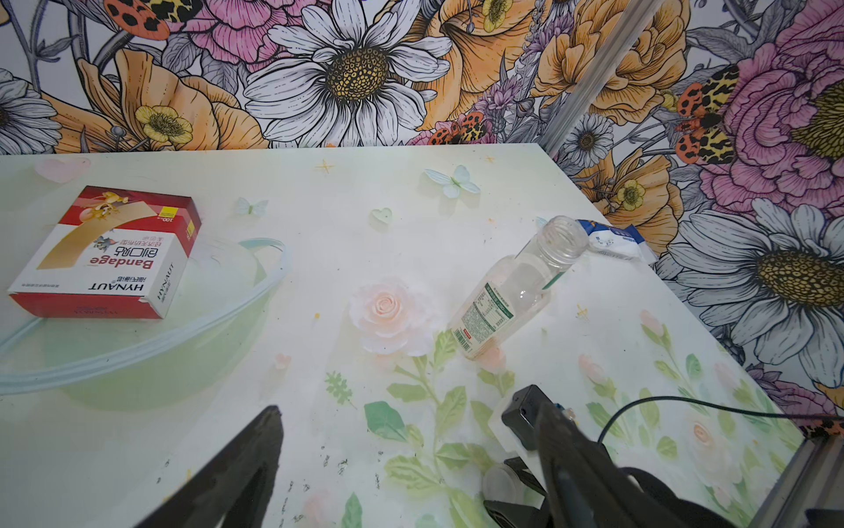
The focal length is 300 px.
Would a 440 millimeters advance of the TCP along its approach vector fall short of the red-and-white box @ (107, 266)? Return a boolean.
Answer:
False
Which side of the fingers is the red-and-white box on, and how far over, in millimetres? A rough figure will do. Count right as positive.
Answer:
-298
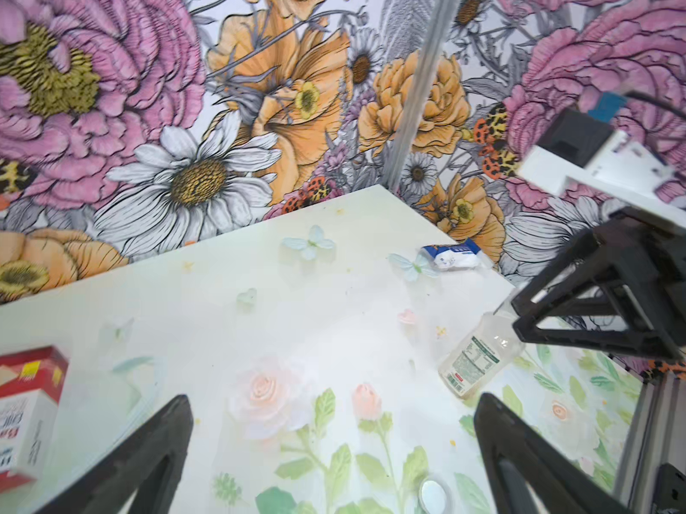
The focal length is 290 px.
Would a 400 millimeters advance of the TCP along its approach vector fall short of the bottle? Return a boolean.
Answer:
False
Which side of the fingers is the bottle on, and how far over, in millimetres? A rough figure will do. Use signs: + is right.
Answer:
200
